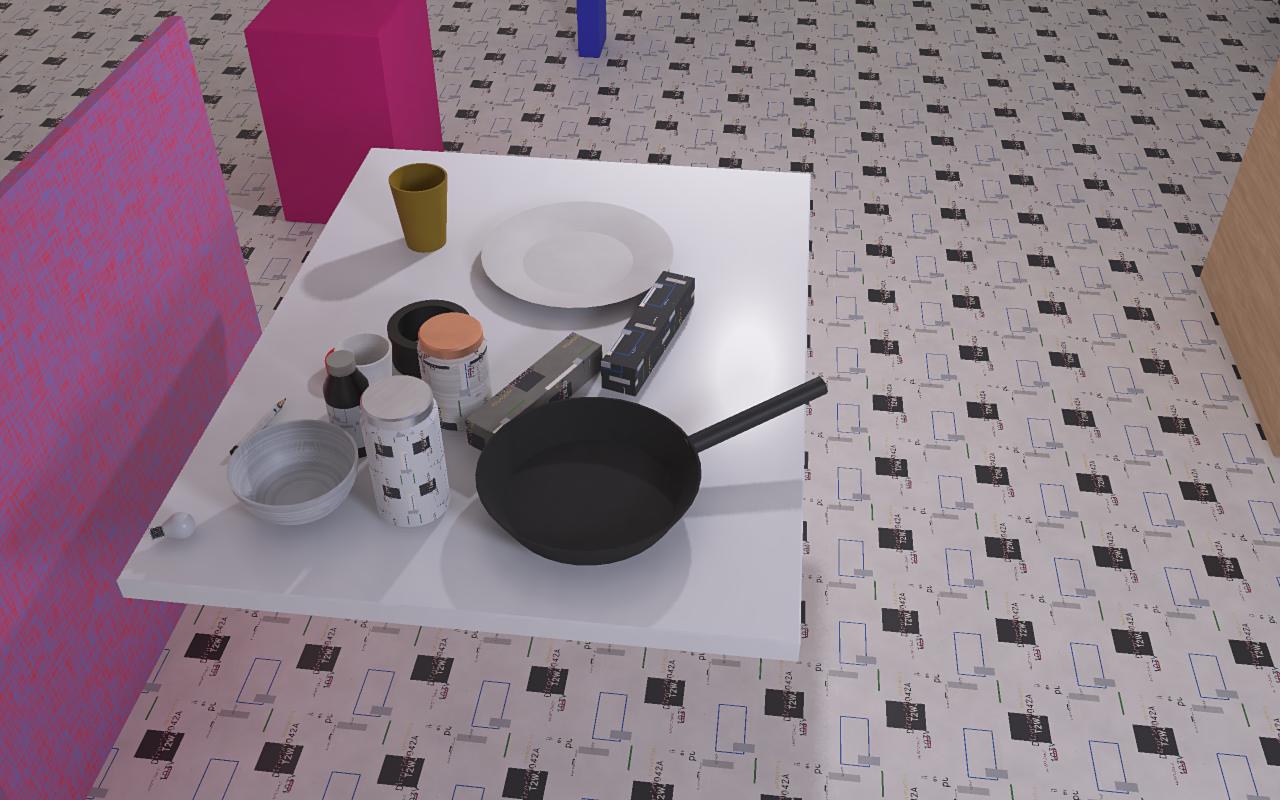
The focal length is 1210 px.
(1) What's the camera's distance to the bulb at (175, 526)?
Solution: 125 cm
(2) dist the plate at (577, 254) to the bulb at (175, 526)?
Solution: 67 cm
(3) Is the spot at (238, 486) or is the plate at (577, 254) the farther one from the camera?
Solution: The plate at (577, 254)
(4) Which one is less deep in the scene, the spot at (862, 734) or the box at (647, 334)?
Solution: The box at (647, 334)
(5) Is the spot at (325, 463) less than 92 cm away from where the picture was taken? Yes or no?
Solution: No
